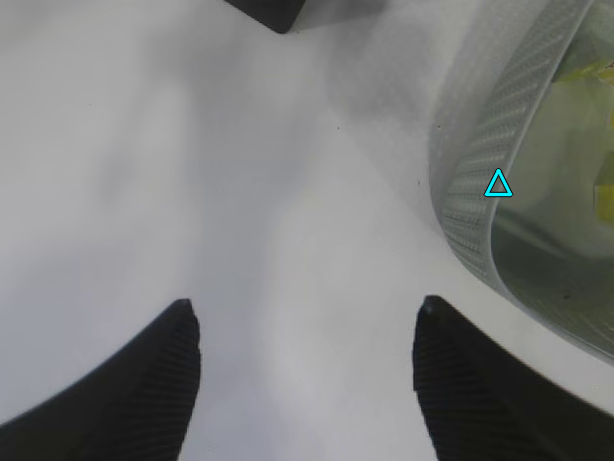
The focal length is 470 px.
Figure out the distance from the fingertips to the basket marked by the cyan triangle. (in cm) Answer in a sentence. The basket marked by the cyan triangle sits 11.1 cm from the gripper's fingertips.
